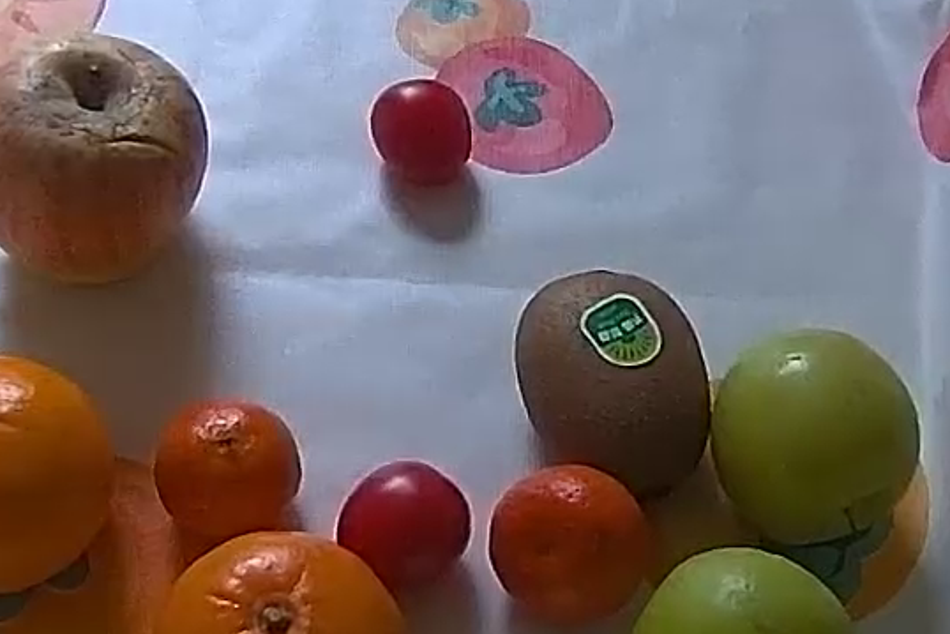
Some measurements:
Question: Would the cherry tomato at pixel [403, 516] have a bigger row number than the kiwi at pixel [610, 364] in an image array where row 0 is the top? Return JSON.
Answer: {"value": "yes"}

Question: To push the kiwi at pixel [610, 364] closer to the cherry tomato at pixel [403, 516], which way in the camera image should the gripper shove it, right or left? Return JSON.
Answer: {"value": "left"}

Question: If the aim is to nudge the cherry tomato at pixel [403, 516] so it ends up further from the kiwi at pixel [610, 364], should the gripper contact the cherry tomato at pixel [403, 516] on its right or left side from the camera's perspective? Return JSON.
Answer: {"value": "right"}

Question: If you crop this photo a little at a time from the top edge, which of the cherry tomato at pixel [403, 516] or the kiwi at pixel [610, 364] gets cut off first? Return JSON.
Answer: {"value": "the kiwi"}

